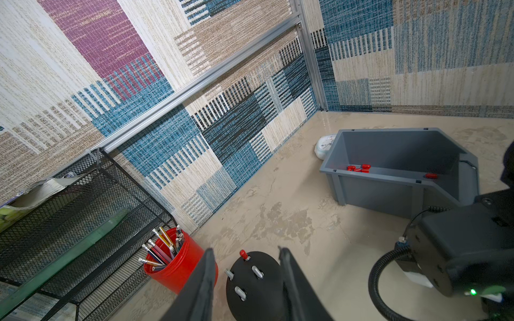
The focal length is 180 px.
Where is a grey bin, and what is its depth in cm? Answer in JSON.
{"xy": [404, 153], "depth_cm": 42.6}
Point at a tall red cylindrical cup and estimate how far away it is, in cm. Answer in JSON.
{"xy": [172, 276], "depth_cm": 38.1}
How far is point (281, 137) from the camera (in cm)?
81.1
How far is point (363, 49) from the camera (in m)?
0.61
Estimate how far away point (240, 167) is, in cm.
71.8
